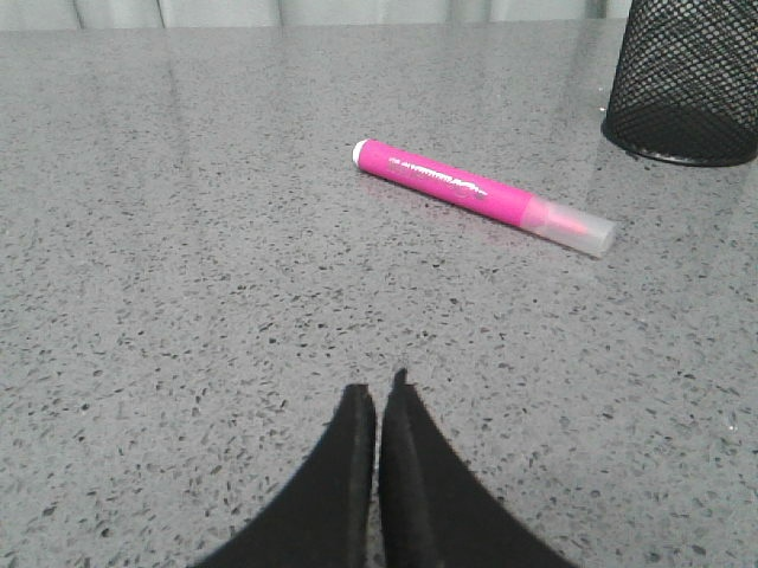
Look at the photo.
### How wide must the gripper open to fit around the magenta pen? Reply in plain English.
From the image, the width of the magenta pen is estimated at 1.6 cm.

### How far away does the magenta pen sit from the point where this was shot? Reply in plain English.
Measured from the camera, the magenta pen is 25.9 cm away.

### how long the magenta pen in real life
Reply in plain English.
The estimate for the length of the magenta pen is 13.2 cm.

